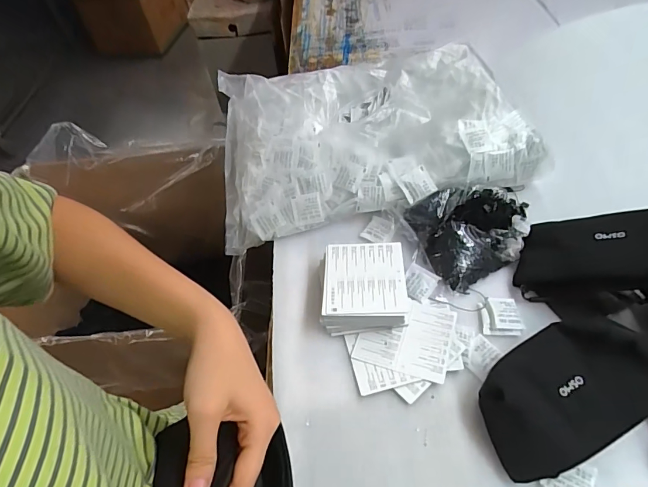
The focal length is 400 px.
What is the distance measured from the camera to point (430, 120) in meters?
0.608

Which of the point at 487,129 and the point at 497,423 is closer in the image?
the point at 497,423

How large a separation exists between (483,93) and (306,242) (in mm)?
368

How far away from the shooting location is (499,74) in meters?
0.937

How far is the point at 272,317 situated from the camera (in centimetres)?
49.1

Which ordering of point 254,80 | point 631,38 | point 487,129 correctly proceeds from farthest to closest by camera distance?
point 631,38, point 254,80, point 487,129

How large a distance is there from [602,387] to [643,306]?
145 mm

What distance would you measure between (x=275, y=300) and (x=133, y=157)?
0.682 meters

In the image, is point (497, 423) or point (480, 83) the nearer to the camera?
point (497, 423)

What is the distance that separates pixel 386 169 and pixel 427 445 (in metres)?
0.338

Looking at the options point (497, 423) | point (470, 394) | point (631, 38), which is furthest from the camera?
point (631, 38)

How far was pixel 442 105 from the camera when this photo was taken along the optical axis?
64.0cm

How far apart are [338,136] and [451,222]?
0.214 metres

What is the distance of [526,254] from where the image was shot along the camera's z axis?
0.500 metres

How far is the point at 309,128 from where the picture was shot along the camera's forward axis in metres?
0.592

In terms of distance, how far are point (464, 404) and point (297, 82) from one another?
1.813 feet

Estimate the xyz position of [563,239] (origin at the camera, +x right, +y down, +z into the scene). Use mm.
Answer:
(282, -5, 477)

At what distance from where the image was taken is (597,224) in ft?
1.508

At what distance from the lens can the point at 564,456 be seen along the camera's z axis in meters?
0.353

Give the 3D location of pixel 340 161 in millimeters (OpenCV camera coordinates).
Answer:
(23, -115, 565)

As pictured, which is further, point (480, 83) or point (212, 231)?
point (212, 231)

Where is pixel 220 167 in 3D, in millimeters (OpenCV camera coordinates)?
(-250, -183, 978)

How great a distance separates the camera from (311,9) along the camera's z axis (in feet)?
3.870
